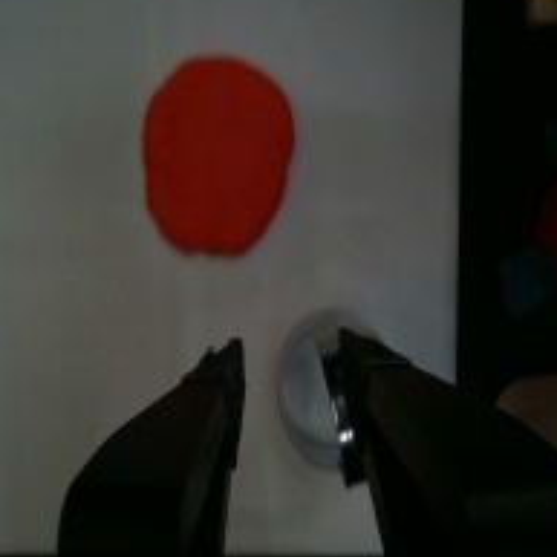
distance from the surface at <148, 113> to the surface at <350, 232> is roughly 4.6 in
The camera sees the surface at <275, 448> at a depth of 9.7 in.
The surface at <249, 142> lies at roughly 9.3 in from the camera.
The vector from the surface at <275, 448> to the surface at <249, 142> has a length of 4.9 in.
